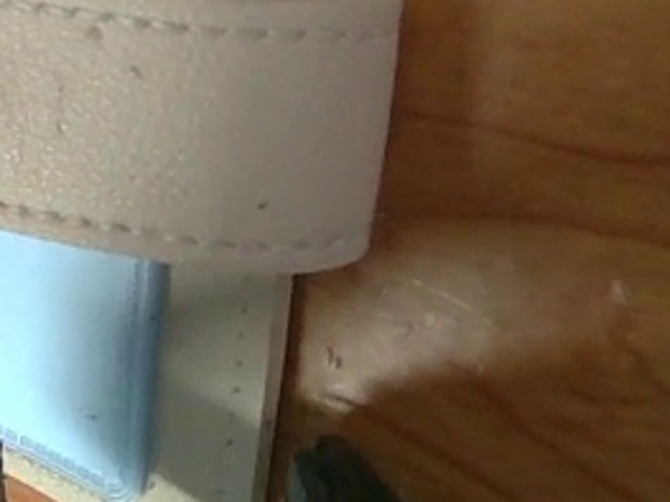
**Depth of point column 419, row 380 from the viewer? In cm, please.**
Around 9 centimetres

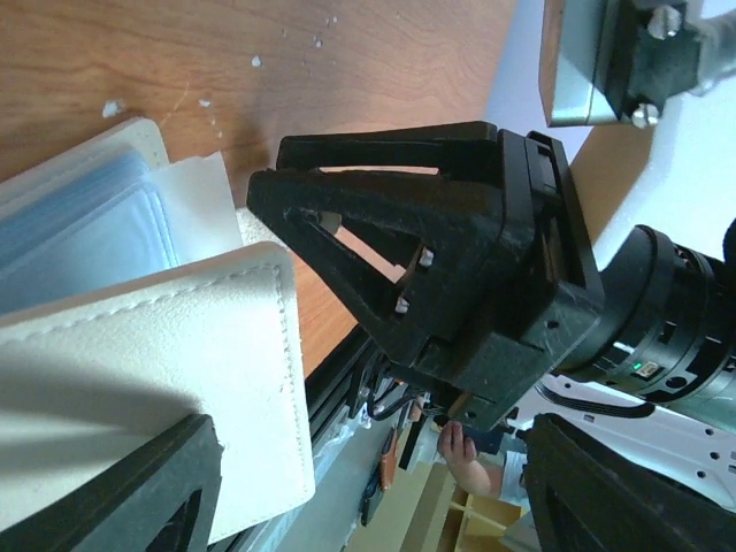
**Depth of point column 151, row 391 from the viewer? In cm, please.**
Around 9 centimetres

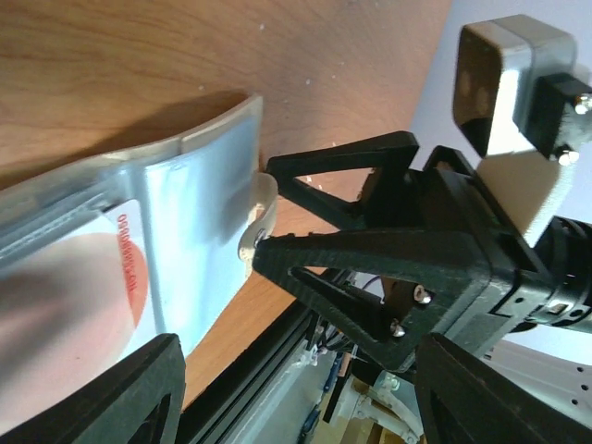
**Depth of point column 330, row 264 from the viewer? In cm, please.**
Around 13 centimetres

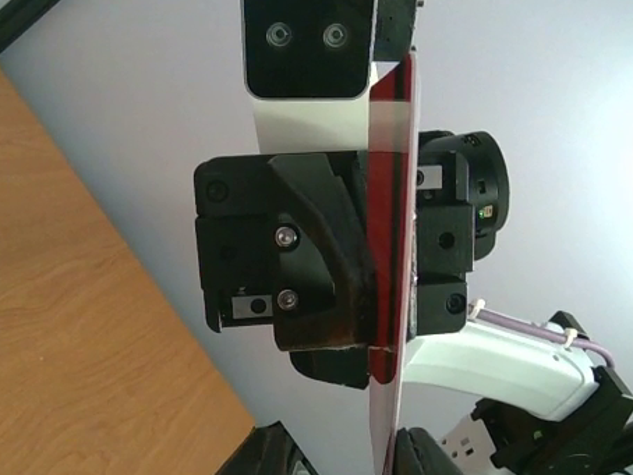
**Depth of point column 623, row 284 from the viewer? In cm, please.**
Around 77 centimetres

